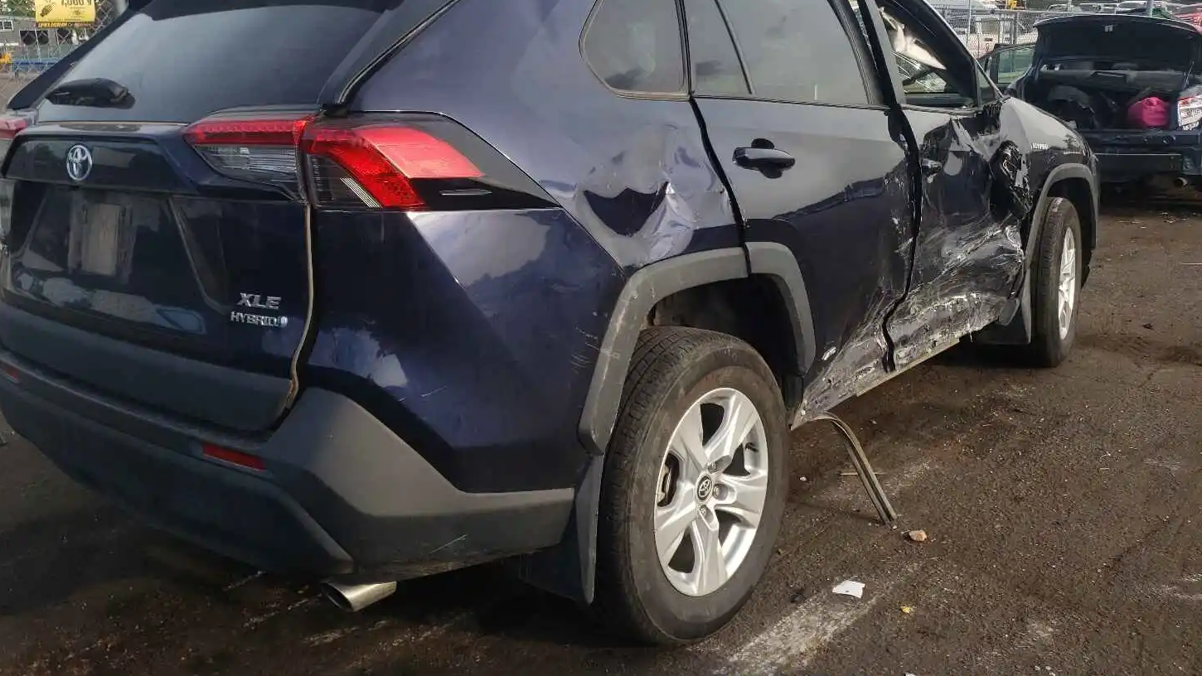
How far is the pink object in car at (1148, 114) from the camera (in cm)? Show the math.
Edge pixels: (1127, 112), (1169, 112)
Actual size ≈ 37.7 cm
Size in the image = 1169 - 1127 = 42 px
Focal length ≈ 1030 px
Distance = focal length · actual size / size in the image = 1030 · 37.7 / 42 = 924.5 cm
